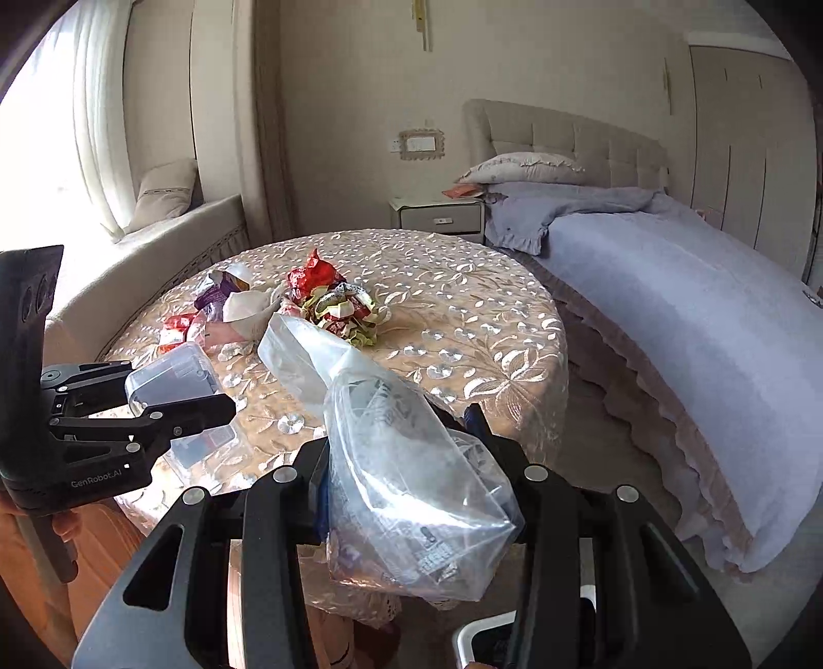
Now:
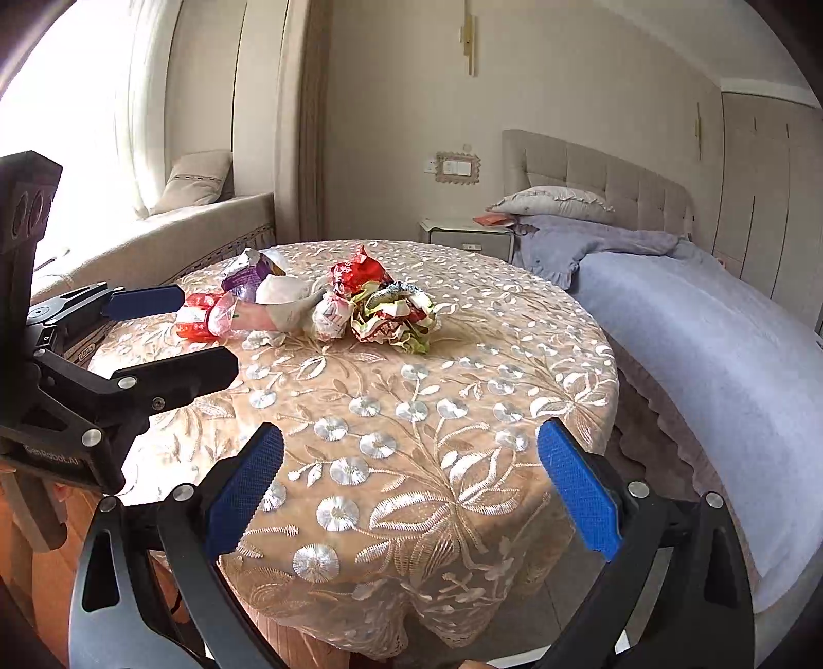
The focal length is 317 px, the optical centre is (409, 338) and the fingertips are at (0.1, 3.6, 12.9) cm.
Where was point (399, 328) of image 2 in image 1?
[345, 327]
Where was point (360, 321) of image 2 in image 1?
[312, 324]
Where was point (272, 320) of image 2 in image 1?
[239, 333]
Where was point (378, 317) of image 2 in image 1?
[325, 320]
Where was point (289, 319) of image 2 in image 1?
[253, 330]
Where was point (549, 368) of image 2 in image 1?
[490, 347]
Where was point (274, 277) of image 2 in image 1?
[236, 294]
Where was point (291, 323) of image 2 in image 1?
[256, 333]
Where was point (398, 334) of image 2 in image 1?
[345, 332]
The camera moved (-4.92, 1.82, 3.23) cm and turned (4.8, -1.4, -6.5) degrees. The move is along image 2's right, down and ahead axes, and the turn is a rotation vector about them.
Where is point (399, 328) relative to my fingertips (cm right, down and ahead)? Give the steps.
Same point in image 1: (345, 327)
Lens distortion: small
Without the rotation = (345, 327) rotated by (-4.8, 1.4, 6.5) degrees = (353, 347)
Parallax in x = 353 - 399 = -46 px
Pixels from centre = 353 - 409 = -56 px
Depth = (focal length * move right - pixels from centre * move ahead) / parallax = (317 * (-4.92) - (-56) * 3.23) / (-46) = (-1559.64 - (-180.88)) / (-46) = -1378.76 / (-46) = 30.0 cm
Right of the camera = (x - centre x) * depth / focal length = (399 - 409) * 30.0 / 317 = -0.9 cm
Down from the camera = (y - centre y) * depth / focal length = (328 - 338) * 30.0 / 317 = -0.9 cm
From the fingertips = (right, down, depth) - fingertips = (-0.9, -0.9, 30.0) - (0.1, 3.6, 12.9) = (-1.0, -4.5, 17.1) cm
If I closed now, would that point be between the fingertips? no
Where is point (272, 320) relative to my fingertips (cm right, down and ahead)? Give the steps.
Same point in image 1: (239, 333)
Lens distortion: too large to triangulate
Depth by eye: about 30.3 cm
Right of the camera: about -14.1 cm
Down from the camera: about -1.9 cm
From the fingertips = (right, down, depth) - fingertips = (-14.1, -1.9, 30.3) - (0.1, 3.6, 12.9) = (-14.2, -5.5, 17.4) cm
If I closed now, would that point be between the fingertips? no
